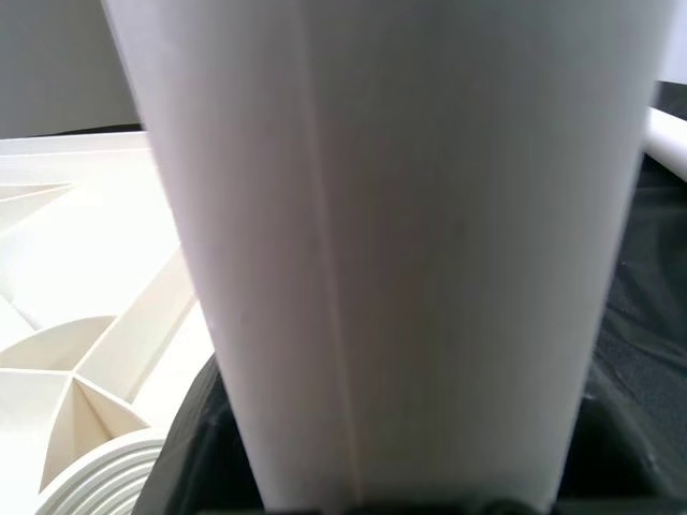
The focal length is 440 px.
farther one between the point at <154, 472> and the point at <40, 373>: The point at <40, 373>
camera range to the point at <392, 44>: 3.7 cm
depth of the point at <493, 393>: 5.3 cm
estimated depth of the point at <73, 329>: 16.6 cm
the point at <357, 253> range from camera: 4.5 cm
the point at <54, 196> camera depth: 29.6 cm
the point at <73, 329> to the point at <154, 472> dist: 13.1 cm
